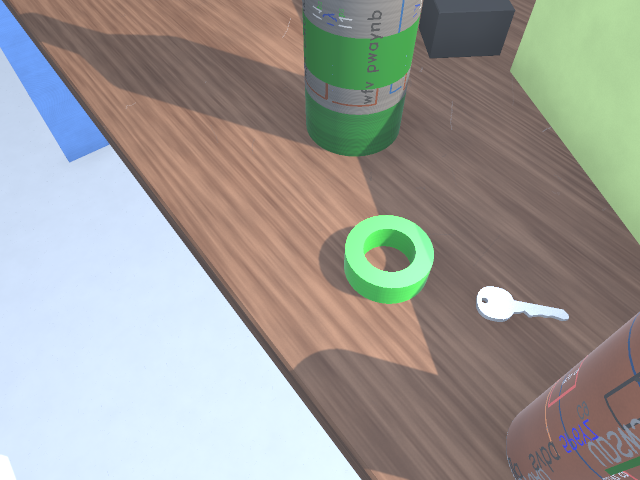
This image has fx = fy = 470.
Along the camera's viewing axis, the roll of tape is 0.31 m out.
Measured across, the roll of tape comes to 0.05 m.
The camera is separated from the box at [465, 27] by 0.41 m.
